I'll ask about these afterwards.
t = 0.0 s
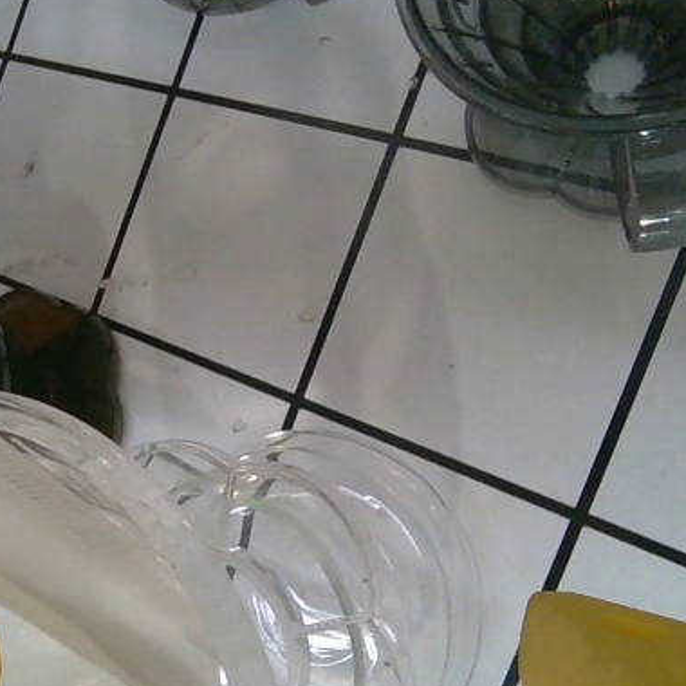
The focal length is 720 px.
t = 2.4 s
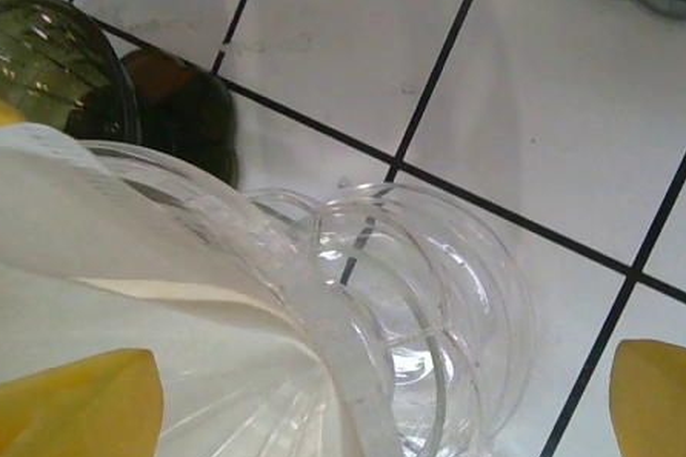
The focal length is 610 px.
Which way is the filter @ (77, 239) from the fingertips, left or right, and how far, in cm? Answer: 4.4 centimeters left.
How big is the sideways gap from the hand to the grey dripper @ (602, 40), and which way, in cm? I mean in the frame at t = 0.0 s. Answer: 11.2 centimeters right.
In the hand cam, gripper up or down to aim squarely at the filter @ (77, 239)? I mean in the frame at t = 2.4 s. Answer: Up.
